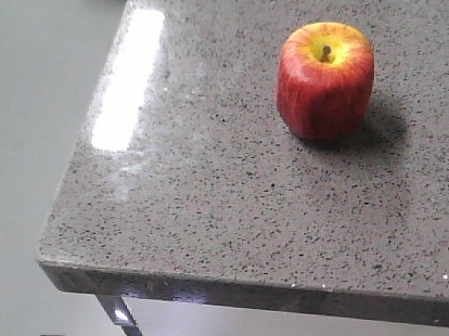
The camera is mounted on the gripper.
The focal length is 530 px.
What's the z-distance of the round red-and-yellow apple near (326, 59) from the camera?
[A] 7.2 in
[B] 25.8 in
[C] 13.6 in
[C] 13.6 in
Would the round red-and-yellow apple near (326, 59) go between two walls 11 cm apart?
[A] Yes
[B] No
[A] Yes
